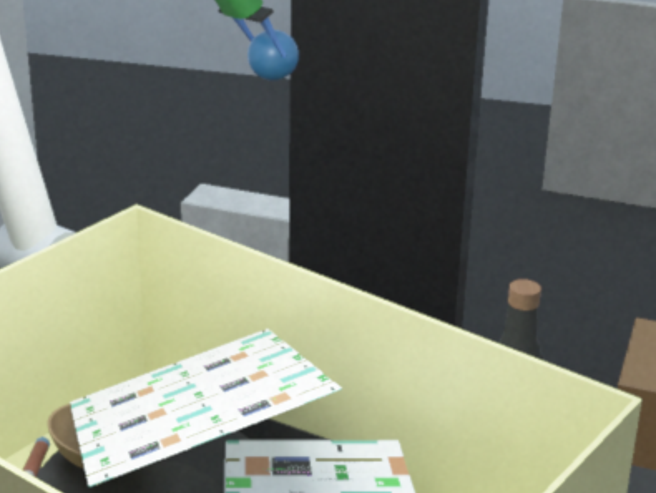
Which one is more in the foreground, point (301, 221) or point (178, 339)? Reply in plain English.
Pretty sure it's point (178, 339).

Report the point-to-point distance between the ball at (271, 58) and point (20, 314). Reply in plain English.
The distance is about 52 centimeters.

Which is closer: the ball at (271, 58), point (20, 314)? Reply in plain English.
Point (20, 314) is in front.

